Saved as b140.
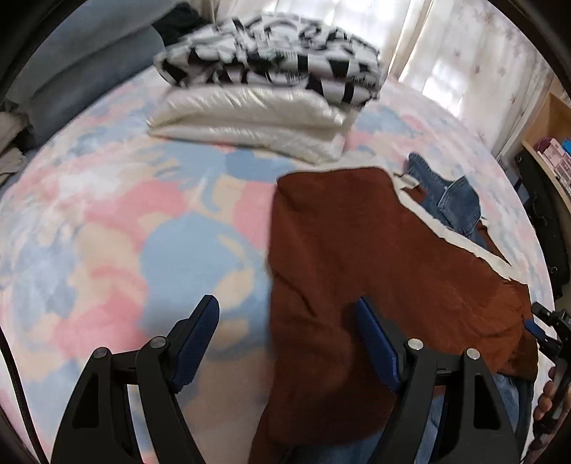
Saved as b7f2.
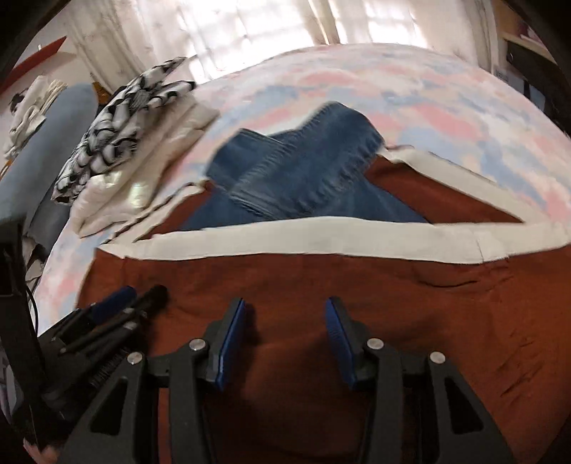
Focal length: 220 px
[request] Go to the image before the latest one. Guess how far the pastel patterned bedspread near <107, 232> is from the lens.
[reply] Approx. 0.165 m
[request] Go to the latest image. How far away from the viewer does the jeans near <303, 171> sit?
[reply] Approx. 0.181 m
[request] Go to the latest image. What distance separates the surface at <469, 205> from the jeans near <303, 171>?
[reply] Approx. 0.144 m
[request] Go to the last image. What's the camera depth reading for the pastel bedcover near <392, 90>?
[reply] Approx. 0.273 m
